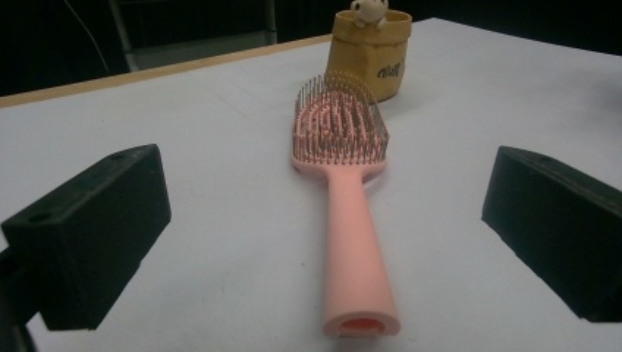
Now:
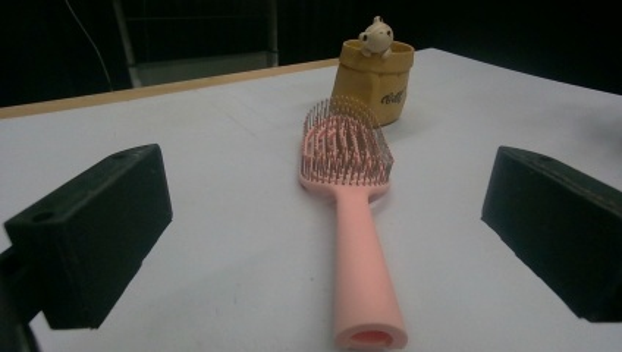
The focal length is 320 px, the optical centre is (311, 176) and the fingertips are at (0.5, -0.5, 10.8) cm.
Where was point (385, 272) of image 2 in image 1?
[378, 255]
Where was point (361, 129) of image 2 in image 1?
[356, 106]
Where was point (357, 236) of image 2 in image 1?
[348, 219]
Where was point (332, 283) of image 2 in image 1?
[322, 269]
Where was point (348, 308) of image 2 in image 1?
[338, 295]
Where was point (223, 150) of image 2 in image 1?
[214, 133]
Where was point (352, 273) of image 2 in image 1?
[342, 258]
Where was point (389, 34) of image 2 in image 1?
[383, 2]
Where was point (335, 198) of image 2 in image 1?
[327, 179]
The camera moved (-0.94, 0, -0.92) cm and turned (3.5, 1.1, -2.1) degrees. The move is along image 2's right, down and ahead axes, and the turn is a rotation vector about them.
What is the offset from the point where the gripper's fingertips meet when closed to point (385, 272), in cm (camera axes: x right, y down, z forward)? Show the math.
Match in image 1: (378, 255)
Lens distortion: small
With the camera's turn undone = (378, 255) rotated by (-3.5, -1.1, 2.1) degrees = (369, 278)
Parallax in x = 369 - 385 = -16 px
Pixels from centre = 369 - 311 = 58 px
Depth = (focal length · move right - pixels from centre · move ahead) / parallax = (320 · (-0.94) - 58 · (-0.92)) / (-16) = (-300.8 - (-53.36)) / (-16) = -247.44 / (-16) = 15.5 cm
Right of the camera = (x - centre x) · depth / focal length = (385 - 311) · 15.5 / 320 = 3.6 cm
Down from the camera = (y - centre y) · depth / focal length = (272 - 176) · 15.5 / 320 = 4.7 cm
From the fingertips = (right, down, depth) - fingertips = (3.6, 4.7, 15.5) - (0.5, -0.5, 10.8) = (3.1, 5.2, 4.7) cm
Between the fingers? no
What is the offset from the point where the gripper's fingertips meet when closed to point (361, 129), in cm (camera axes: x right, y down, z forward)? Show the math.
Match in image 1: (356, 106)
Lens distortion: small
With the camera's turn undone = (356, 106) rotated by (-3.5, -1.1, 2.1) degrees = (351, 128)
Parallax in x = 351 - 361 = -10 px
Pixels from centre = 351 - 311 = 40 px
Depth = (focal length · move right - pixels from centre · move ahead) / parallax = (320 · (-0.94) - 40 · (-0.92)) / (-10) = (-300.8 - (-36.8)) / (-10) = -264 / (-10) = 26.4 cm
Right of the camera = (x - centre x) · depth / focal length = (361 - 311) · 26.4 / 320 = 4.1 cm
Down from the camera = (y - centre y) · depth / focal length = (129 - 176) · 26.4 / 320 = -3.9 cm
From the fingertips = (right, down, depth) - fingertips = (4.1, -3.9, 26.4) - (0.5, -0.5, 10.8) = (3.6, -3.4, 15.6) cm
Between the fingers? no
